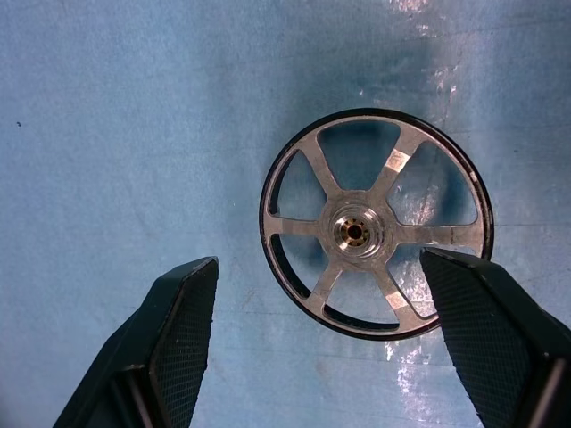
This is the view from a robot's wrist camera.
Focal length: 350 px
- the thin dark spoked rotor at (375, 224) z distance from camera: 123 millimetres
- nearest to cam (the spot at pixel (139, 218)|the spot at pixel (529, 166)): the spot at pixel (529, 166)
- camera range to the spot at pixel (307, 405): 205 millimetres
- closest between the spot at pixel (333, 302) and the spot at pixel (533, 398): the spot at pixel (533, 398)
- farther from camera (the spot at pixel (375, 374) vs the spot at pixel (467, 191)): the spot at pixel (375, 374)
